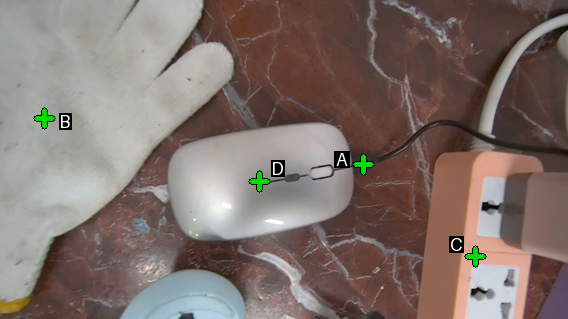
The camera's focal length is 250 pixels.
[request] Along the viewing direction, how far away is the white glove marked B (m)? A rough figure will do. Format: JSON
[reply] {"value_m": 0.13}
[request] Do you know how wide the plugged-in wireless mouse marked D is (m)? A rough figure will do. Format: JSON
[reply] {"value_m": 0.06}
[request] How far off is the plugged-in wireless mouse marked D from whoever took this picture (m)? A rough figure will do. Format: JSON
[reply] {"value_m": 0.14}
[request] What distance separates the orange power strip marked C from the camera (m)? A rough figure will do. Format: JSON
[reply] {"value_m": 0.15}
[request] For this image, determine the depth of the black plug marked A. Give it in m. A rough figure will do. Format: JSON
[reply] {"value_m": 0.16}
